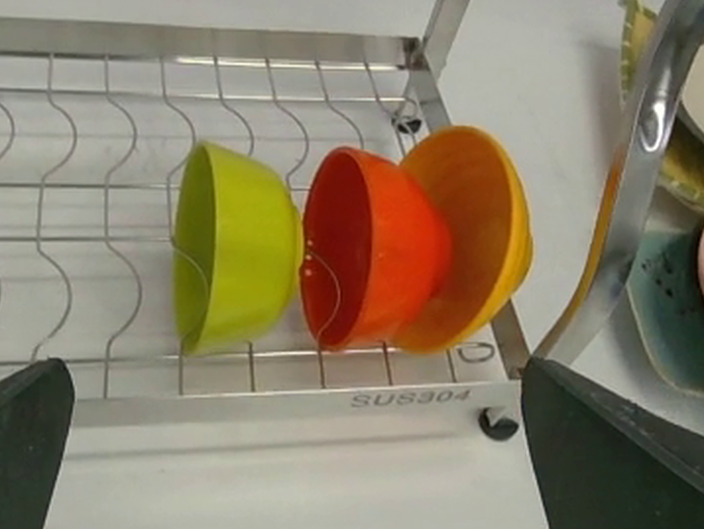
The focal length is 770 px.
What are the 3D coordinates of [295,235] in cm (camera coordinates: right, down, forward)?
(-2.8, -1.4, 37.7)

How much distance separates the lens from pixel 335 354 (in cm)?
47.5

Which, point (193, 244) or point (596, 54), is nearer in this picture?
point (193, 244)

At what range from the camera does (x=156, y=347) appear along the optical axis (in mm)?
455

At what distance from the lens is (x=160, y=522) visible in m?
0.396

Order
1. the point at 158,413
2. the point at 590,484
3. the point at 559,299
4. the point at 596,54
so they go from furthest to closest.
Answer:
the point at 596,54
the point at 559,299
the point at 158,413
the point at 590,484

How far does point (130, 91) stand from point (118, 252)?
14.8 centimetres

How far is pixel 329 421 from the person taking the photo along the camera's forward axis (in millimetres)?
451

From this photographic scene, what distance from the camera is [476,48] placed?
694mm

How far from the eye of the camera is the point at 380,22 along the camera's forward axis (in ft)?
2.248

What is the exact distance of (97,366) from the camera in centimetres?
43.9

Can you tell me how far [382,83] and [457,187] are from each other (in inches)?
9.62

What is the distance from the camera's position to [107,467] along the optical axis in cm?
40.7

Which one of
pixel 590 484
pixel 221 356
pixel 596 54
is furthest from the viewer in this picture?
pixel 596 54

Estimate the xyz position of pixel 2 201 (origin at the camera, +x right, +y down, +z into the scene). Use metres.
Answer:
(-0.229, -0.041, 0.492)

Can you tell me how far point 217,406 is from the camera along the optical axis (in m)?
0.374

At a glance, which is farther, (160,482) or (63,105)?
(63,105)

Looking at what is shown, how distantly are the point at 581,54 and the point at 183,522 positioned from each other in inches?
21.53

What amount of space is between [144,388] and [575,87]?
46.0cm

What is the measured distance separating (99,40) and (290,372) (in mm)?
263

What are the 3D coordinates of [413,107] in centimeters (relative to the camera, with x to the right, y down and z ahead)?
(4.8, -12.3, 61.4)

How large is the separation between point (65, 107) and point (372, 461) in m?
0.334
